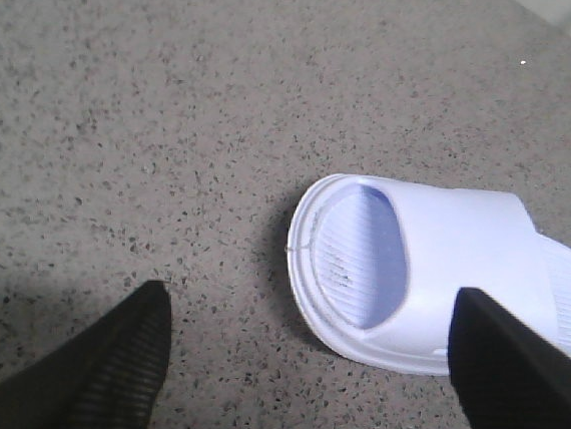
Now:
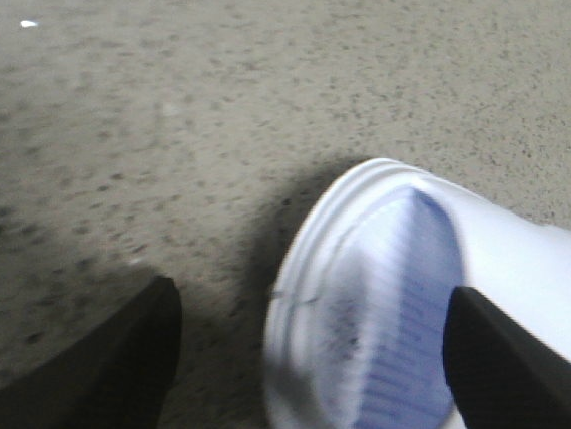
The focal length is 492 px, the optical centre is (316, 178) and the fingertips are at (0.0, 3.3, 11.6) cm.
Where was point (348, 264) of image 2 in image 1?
[327, 229]
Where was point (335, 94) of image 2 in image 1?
[299, 144]
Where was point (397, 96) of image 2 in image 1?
[342, 137]
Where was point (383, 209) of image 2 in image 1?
[343, 200]
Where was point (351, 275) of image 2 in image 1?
[331, 235]
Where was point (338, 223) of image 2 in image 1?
[313, 206]
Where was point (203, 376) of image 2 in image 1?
[262, 316]
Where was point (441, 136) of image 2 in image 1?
[381, 156]
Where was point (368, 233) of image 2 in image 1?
[335, 212]
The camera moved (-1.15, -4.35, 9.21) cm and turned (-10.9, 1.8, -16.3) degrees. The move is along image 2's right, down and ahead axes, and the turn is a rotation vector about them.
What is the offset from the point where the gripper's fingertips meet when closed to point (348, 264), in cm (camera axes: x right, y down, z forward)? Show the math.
Same point in image 1: (327, 229)
Lens distortion: small
With the camera's turn undone = (327, 229) rotated by (10.9, -1.8, 16.3) degrees = (310, 135)
Shift in y = 135 − 264 = -129 px
Pixels from centre = 135 − 178 = -43 px
Depth = (focal length × move down − pixels from centre × move ahead) ÷ shift = (492 × (-4.35) − (-43) × 9.21) ÷ (-129) = (-2140.2 − (-396.03)) ÷ (-129) = -1744.17 ÷ (-129) = 13.5 cm
Right of the camera = (x − centre x) × depth ÷ focal length = (348 − 316) × 13.5 ÷ 492 = 0.9 cm
Down from the camera = (y − centre y) × depth ÷ focal length = (264 − 178) × 13.5 ÷ 492 = 2.4 cm
Offset = (right, down, depth) − fingertips = (0.9, 2.4, 13.5) − (0.0, 3.3, 11.6) = (0.9, -0.9, 1.9) cm
If I closed now, would that point be between the fingertips? no
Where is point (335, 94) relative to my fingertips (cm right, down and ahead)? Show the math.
Same point in image 1: (299, 144)
Lens distortion: small
With the camera's turn undone = (299, 144) rotated by (10.9, -1.8, 16.3) degrees = (307, 43)
Shift in y = 43 − 94 = -51 px
Pixels from centre = 43 − 178 = -135 px
Depth = (focal length × move down − pixels from centre × move ahead) ÷ shift = (492 × (-4.35) − (-135) × 9.21) ÷ (-51) = (-2140.2 − (-1243.35)) ÷ (-51) = -896.85 ÷ (-51) = 17.6 cm
Right of the camera = (x − centre x) × depth ÷ focal length = (335 − 316) × 17.6 ÷ 492 = 0.7 cm
Down from the camera = (y − centre y) × depth ÷ focal length = (94 − 178) × 17.6 ÷ 492 = -3.0 cm
Offset = (right, down, depth) − fingertips = (0.7, -3.0, 17.6) − (0.0, 3.3, 11.6) = (0.7, -6.3, 6.0) cm
If I closed now, would that point be between the fingertips? no
